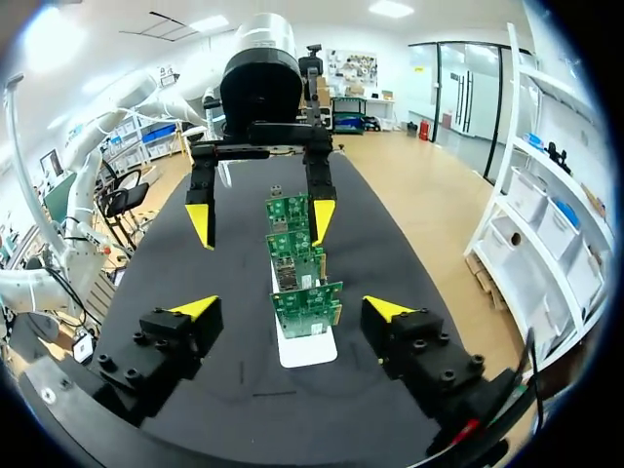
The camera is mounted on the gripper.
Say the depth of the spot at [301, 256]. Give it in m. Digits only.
0.258

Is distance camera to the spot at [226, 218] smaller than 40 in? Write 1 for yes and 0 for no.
1

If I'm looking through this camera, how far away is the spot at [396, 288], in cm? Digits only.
31.6

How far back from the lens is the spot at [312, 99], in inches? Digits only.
82.8

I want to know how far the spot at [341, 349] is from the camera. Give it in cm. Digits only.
24.9

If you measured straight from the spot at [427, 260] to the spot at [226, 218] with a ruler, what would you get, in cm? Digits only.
130.8

